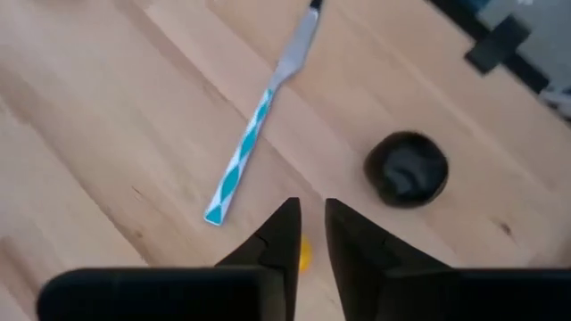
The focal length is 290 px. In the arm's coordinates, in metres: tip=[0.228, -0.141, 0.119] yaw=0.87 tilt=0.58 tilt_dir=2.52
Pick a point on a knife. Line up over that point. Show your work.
Knife: at (292, 61)
Spot straight below the gripper: (308, 222)
Error right in the image: about -0.012 m
Error up in the image: about 0.137 m
Image right, in the arm's axes = (cos(yaw), sin(yaw)) = (cos(0.87), sin(0.87)) = (0.645, 0.764)
Image up, in the arm's axes = (-sin(yaw), cos(yaw)) = (-0.764, 0.645)
Move = error right * image right + error up * image up = -0.012 * (0.645, 0.764) + 0.137 * (-0.764, 0.645) = (-0.112, 0.079) m
Target = tip + move = (0.228, -0.141) + (-0.112, 0.079) = (0.116, -0.062) m
Length of the move = sqrt((-0.112)^2 + 0.079^2) = 0.137 m
Lined up before moving (within 0.02 m)? 0.137 >= 0.02, so no
